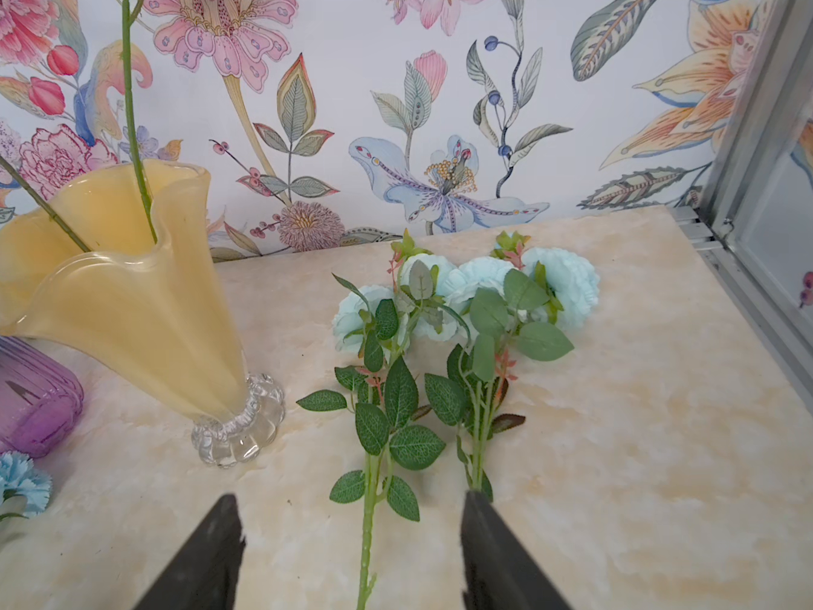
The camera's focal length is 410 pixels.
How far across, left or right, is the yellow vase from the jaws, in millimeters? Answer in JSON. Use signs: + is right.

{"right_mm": -122}

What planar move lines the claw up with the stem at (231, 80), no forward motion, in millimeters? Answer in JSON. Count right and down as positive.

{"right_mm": -126, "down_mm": -82}

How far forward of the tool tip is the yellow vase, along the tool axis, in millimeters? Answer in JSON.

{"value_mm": 134}

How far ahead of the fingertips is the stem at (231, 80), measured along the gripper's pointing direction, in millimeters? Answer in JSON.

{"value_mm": 406}

